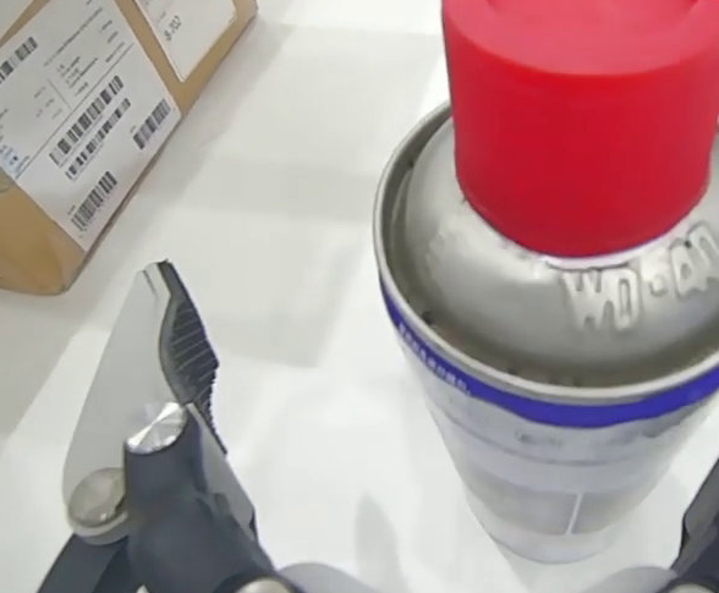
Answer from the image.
Relative to the camera, is the spot at (x=294, y=27) nearer than the spot at (x=263, y=388)? Return a boolean. False
Roughly how much farther back than the spot at (x=111, y=512) is the spot at (x=147, y=97)? 9.6 inches
Let me know the depth of the spot at (x=82, y=113). 11.6 inches
